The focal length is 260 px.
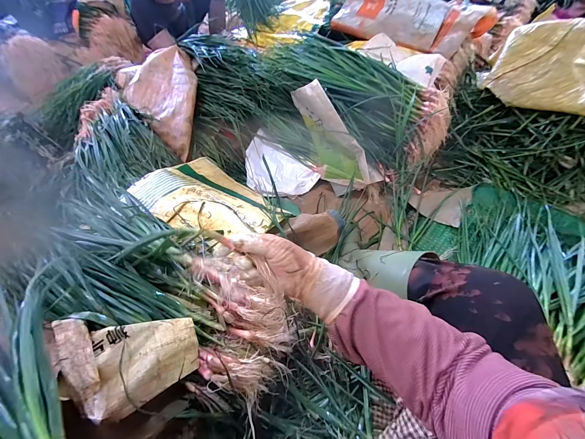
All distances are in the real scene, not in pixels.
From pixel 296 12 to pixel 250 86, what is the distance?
714 millimetres

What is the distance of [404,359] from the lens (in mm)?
267

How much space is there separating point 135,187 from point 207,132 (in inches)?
12.44

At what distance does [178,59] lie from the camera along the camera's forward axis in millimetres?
919

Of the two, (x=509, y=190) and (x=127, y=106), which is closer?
(x=509, y=190)

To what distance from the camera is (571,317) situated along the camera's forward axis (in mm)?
568

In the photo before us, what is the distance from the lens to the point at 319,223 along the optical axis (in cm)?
67.5

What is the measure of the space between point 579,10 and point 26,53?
305.7cm

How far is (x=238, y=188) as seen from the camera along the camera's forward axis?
869 millimetres

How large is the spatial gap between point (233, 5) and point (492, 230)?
166.9 centimetres

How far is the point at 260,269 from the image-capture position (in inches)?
12.02

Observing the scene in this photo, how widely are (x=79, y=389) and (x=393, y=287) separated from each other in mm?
526

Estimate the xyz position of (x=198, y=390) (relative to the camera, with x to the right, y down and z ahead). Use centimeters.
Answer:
(-14.9, 27.2, 41.4)

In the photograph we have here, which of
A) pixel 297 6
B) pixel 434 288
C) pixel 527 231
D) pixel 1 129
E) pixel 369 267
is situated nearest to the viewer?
pixel 434 288

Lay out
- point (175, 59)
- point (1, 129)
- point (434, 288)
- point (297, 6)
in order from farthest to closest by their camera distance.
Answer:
point (297, 6)
point (1, 129)
point (175, 59)
point (434, 288)

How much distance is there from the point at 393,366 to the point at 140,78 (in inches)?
48.33

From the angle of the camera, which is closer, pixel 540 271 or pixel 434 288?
pixel 434 288

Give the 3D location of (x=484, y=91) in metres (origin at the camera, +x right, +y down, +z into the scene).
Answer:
(0.641, -0.427, 0.865)

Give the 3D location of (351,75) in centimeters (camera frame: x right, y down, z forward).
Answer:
(18.1, -43.9, 78.9)

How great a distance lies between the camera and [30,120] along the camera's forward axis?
116.0 centimetres

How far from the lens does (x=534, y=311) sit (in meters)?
0.351

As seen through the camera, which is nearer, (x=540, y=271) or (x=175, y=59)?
(x=540, y=271)

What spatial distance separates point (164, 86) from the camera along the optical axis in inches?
37.39
